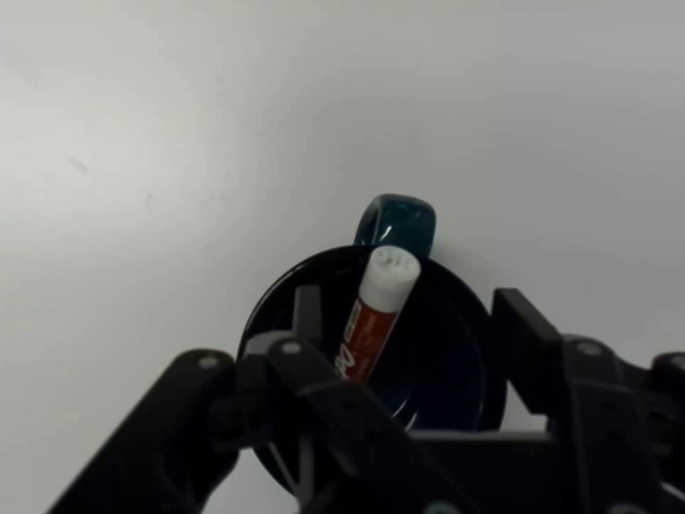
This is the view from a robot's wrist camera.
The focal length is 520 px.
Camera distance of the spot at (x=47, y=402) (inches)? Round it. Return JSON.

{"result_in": 10}

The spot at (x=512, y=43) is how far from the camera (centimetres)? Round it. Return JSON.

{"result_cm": 32}

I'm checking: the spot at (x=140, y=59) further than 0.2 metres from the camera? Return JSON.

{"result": true}

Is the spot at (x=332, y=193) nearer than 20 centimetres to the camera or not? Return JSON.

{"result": false}

